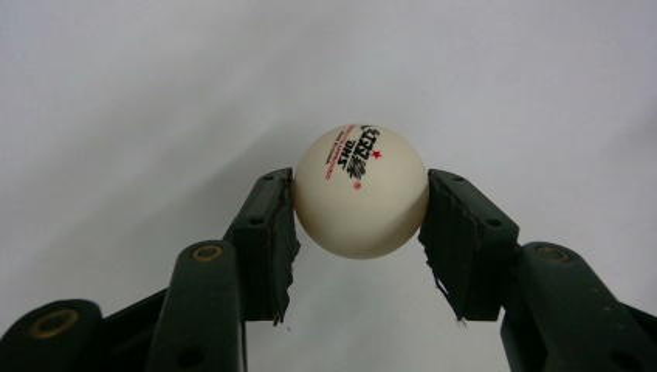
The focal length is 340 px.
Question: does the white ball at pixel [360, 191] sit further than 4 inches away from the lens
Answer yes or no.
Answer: no

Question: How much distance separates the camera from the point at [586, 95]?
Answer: The camera is separated from the point at [586, 95] by 18.2 centimeters.

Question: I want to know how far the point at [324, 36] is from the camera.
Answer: In this image, the depth of the point at [324, 36] is roughly 17.1 centimeters.

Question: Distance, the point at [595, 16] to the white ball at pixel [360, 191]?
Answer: Straight-line distance, the point at [595, 16] to the white ball at pixel [360, 191]: 20.2 centimeters.

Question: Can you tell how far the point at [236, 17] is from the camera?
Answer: The point at [236, 17] has a depth from the camera of 16.7 centimeters.

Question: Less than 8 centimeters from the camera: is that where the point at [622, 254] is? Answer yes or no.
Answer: no

